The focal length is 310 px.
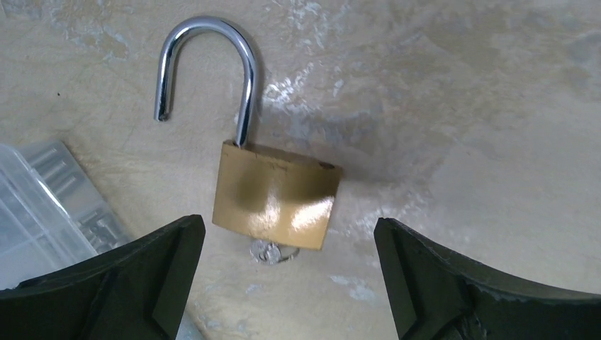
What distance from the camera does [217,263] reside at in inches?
8.17

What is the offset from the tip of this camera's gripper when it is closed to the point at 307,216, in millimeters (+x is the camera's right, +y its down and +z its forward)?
(9, 1, 22)

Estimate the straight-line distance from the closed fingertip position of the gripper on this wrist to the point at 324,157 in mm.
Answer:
46

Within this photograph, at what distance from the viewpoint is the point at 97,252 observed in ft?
0.579

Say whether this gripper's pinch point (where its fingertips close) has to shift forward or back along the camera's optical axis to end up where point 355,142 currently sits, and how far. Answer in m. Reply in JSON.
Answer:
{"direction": "forward", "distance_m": 0.023}

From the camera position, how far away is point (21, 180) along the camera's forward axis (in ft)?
0.522

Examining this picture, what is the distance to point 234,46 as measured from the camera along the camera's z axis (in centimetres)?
16.0

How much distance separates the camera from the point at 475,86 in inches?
6.12

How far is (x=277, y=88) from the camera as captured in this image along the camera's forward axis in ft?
0.544

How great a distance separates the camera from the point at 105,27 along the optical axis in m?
0.165

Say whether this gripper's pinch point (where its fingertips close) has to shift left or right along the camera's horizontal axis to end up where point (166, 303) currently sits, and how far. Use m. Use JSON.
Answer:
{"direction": "left", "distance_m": 0.041}

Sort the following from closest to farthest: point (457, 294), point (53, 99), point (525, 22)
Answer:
1. point (457, 294)
2. point (525, 22)
3. point (53, 99)

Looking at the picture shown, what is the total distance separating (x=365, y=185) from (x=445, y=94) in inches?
2.55

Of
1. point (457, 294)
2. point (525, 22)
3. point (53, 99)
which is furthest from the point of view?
point (53, 99)

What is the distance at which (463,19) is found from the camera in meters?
0.146

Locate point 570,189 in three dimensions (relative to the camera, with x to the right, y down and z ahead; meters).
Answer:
(0.147, 0.010, 0.167)

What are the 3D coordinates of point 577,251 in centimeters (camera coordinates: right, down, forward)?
(16.2, 4.8, 17.9)

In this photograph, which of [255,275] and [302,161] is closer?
[302,161]

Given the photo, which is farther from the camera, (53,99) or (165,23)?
(53,99)

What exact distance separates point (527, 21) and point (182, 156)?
0.195 meters

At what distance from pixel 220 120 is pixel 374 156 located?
0.090 meters

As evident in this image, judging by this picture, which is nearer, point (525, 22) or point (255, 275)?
point (525, 22)

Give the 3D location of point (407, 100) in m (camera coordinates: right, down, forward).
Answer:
(0.055, -0.038, 0.161)

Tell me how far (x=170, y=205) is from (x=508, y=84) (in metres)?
0.205

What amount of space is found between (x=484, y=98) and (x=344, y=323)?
16.8cm

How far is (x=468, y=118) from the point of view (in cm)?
16.1

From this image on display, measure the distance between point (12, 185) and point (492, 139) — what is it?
256 millimetres
